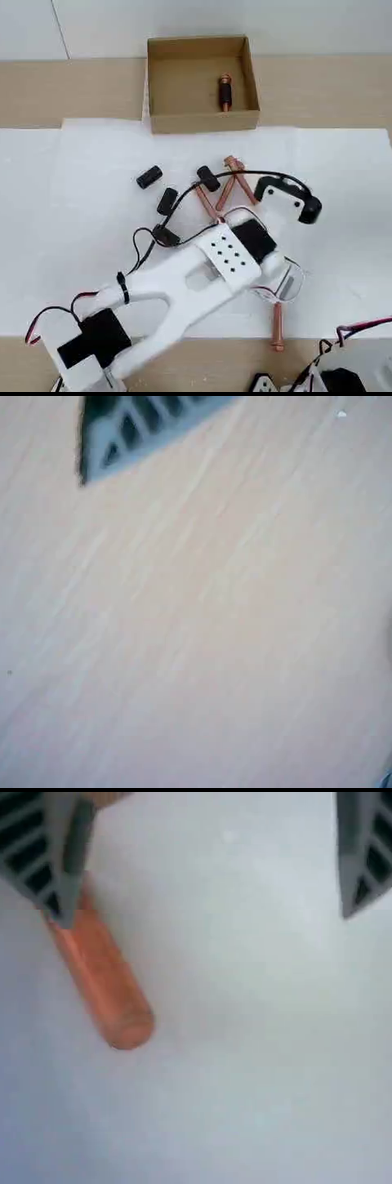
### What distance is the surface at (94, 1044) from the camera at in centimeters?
17.1 centimetres

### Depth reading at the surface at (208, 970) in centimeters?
15.2 centimetres

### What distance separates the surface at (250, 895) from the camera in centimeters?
13.8 centimetres

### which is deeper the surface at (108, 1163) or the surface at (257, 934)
The surface at (108, 1163)

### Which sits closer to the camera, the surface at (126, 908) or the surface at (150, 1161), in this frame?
The surface at (126, 908)

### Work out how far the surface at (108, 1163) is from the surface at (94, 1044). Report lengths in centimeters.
7.8 centimetres

